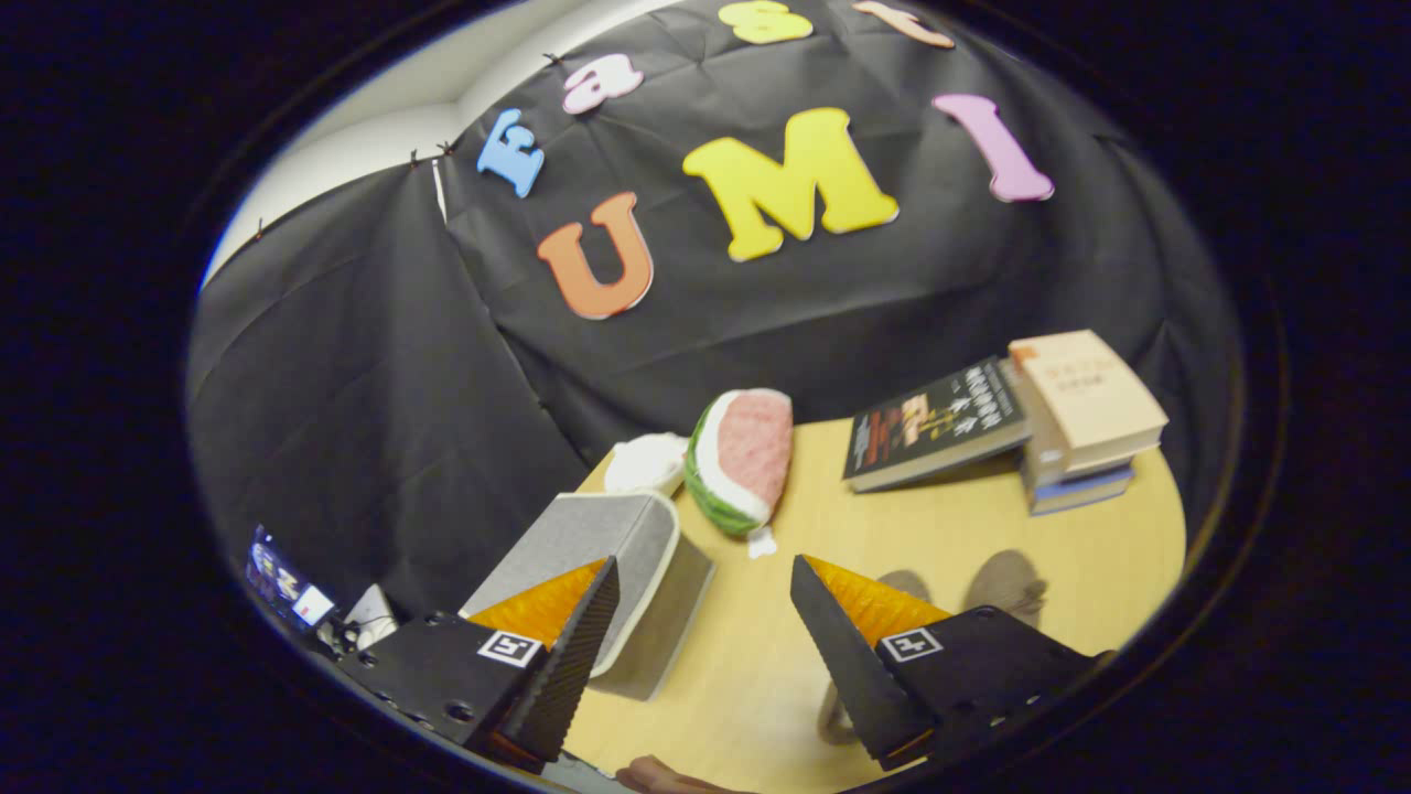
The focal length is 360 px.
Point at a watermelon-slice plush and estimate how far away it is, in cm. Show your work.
Location: (742, 439)
Endpoints: (687, 450), (786, 470)
Apparent size = √((786 - 687)² + (470 - 450)²) = 101 px
Real size ≈ 14.6 cm
Distance = focal length · real size / apparent size = 360 · 14.6 / 101 = 52.0 cm
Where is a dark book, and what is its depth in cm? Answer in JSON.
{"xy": [952, 422], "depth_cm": 39.4}
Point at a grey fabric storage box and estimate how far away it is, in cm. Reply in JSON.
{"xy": [624, 514], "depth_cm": 36.6}
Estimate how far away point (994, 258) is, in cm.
47.5
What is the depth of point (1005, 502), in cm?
32.1
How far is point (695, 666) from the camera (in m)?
0.297
